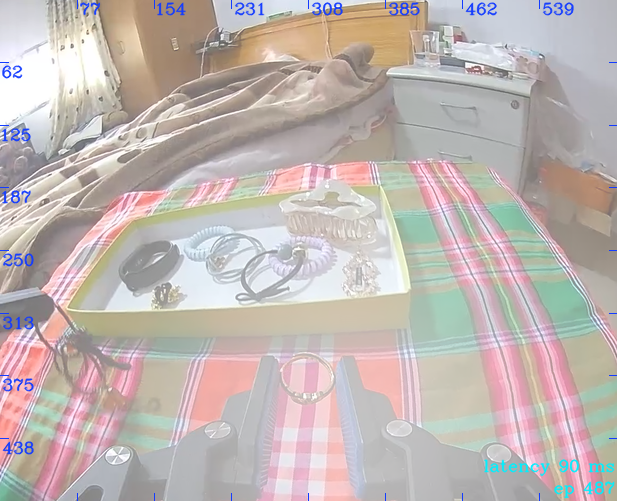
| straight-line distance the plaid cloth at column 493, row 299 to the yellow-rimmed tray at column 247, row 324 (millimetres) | 177 |
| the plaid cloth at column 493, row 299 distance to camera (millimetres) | 212 |
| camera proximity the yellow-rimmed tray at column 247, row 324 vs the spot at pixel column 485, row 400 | spot at pixel column 485, row 400 |
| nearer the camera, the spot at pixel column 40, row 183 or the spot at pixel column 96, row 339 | spot at pixel column 96, row 339 |
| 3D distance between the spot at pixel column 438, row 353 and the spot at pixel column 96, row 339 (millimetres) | 271 |
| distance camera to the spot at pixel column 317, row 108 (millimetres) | 772 |
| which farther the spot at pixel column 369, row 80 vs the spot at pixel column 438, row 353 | spot at pixel column 369, row 80 |
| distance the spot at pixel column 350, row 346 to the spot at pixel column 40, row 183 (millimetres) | 1295 |
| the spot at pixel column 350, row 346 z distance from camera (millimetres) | 205 |
